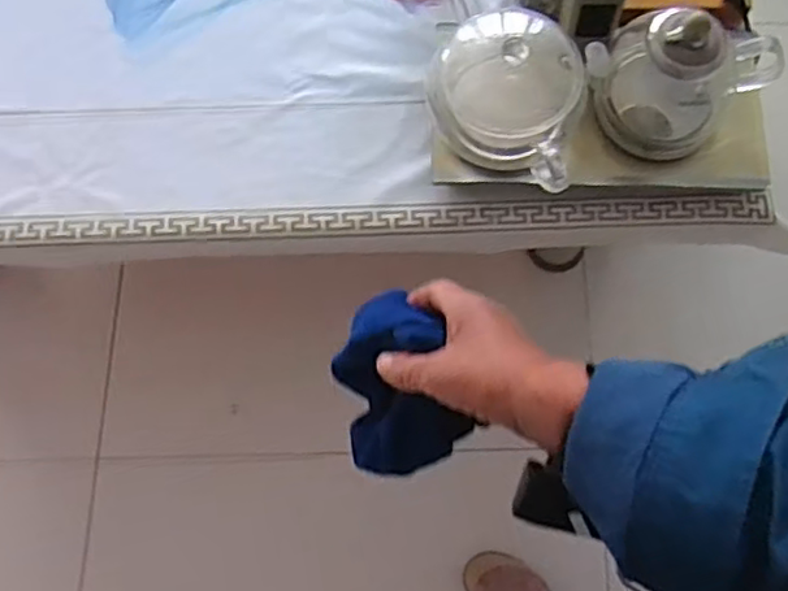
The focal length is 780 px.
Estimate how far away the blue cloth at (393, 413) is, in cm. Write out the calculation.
Edges: (371, 297), (424, 468)
Real size ≈ 11.5 cm
Size in the image = √((424 − 371)² + (468 − 297)²) = 179 px
Distance = focal length × real size / size in the image = 780 × 11.5 / 179 = 50.1 cm
